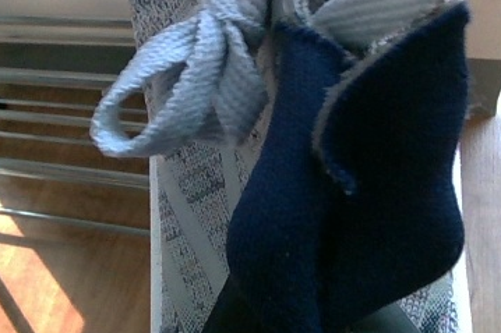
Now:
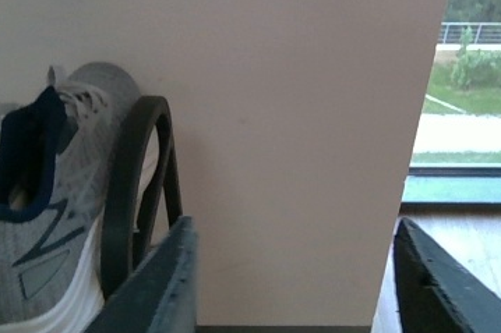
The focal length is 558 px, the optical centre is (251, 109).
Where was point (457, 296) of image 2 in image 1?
on the gripper
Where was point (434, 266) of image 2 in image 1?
on the gripper
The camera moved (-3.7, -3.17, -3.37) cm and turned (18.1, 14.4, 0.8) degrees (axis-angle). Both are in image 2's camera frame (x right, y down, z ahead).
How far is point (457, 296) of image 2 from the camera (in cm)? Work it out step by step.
Same point in image 1: it moves with the camera, so can't triangulate
Depth by eye ~ 7.6 cm
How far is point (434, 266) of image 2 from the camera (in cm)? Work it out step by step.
Same point in image 1: it moves with the camera, so can't triangulate
Depth by eye ~ 8.2 cm
